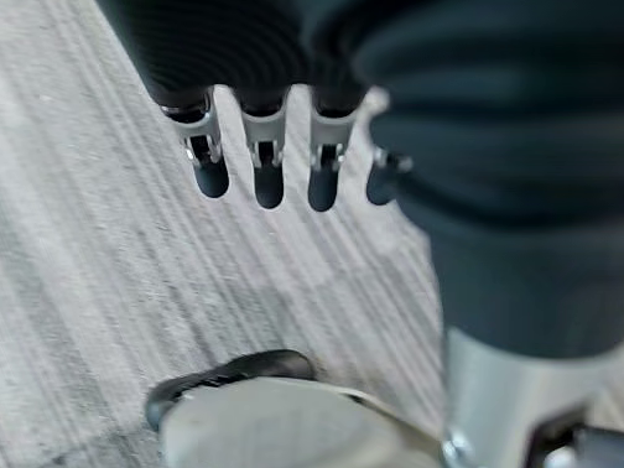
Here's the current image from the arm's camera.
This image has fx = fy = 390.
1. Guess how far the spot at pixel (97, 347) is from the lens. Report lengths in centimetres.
40.2 cm
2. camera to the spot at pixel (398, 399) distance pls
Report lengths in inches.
16.6 in
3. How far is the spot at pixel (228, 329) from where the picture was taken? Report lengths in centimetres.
42.0 cm
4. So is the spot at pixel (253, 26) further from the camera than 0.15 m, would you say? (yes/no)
No
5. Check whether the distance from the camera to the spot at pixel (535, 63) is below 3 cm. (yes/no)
No
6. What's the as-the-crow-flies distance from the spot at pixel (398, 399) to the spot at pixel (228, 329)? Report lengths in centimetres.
20.6 cm
